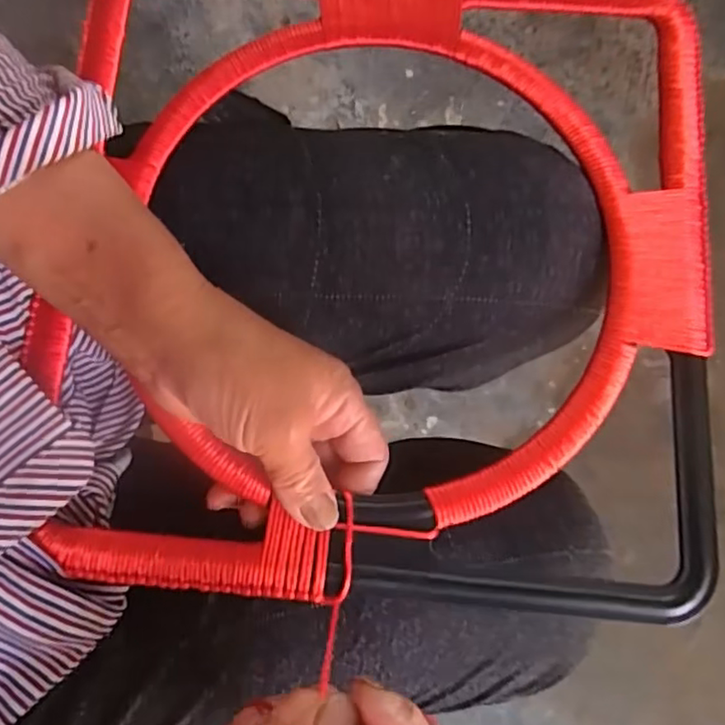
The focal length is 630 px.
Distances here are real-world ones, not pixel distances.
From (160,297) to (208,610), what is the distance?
0.504ft

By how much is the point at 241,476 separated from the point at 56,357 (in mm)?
109

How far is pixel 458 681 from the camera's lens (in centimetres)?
35.1

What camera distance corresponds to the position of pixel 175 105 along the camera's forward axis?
0.321 meters

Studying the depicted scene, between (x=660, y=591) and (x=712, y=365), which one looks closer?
(x=660, y=591)

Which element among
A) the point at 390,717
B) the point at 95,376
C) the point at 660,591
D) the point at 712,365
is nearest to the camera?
the point at 390,717

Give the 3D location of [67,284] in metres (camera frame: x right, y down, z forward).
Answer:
(-0.131, -0.035, 0.268)

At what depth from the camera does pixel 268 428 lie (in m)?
0.256

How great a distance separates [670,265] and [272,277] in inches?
7.80

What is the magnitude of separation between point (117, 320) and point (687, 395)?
0.897 feet

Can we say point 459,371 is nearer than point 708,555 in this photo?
No

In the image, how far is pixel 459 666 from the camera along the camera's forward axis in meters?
0.347

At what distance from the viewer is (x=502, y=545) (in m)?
0.356

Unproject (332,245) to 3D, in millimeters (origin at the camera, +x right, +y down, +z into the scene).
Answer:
(-16, -59, 313)

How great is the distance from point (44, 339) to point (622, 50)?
81.9 cm

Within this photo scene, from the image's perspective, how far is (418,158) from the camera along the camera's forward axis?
31.5 centimetres

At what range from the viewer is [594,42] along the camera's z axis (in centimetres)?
81.5

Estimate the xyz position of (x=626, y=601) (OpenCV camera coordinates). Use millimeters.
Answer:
(117, 106, 297)

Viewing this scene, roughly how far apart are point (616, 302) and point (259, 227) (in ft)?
0.596

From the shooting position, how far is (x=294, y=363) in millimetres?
270

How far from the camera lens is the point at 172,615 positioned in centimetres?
30.0

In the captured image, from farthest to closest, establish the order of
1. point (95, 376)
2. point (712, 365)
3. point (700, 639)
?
point (712, 365) → point (700, 639) → point (95, 376)

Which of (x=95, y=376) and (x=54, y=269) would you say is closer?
(x=54, y=269)
